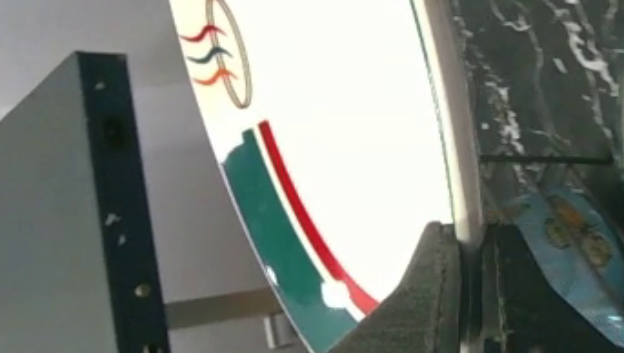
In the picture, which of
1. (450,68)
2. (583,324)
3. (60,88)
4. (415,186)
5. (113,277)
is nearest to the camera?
(583,324)

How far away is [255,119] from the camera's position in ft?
0.91

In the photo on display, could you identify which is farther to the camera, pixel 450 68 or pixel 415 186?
pixel 415 186

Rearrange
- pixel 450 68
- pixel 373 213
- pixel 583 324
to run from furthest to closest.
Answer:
pixel 373 213 > pixel 450 68 > pixel 583 324

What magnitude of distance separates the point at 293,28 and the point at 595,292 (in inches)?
7.32

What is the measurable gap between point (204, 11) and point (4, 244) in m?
0.61

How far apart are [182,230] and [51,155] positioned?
0.34 m

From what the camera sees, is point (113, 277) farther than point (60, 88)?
No

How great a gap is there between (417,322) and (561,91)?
35.1 centimetres

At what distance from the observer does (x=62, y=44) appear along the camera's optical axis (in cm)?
95.6

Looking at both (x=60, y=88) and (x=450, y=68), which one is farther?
(x=60, y=88)

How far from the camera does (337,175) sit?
23.4 centimetres

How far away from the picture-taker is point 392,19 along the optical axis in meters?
0.17

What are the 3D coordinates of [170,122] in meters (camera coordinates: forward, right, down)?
(1.088, -0.177, -0.071)

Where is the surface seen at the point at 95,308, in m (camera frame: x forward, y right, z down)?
(0.672, -0.163, 0.102)

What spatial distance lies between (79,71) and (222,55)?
43.5cm

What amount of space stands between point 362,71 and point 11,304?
692mm

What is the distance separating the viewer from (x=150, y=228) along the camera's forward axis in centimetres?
67.9

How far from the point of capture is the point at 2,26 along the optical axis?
2.898 feet

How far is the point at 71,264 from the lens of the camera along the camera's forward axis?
0.70 metres

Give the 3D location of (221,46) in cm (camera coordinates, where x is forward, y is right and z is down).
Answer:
(28.1, -3.0, -4.5)

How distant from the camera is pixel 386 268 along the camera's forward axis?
21.5cm

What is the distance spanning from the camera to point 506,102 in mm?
473
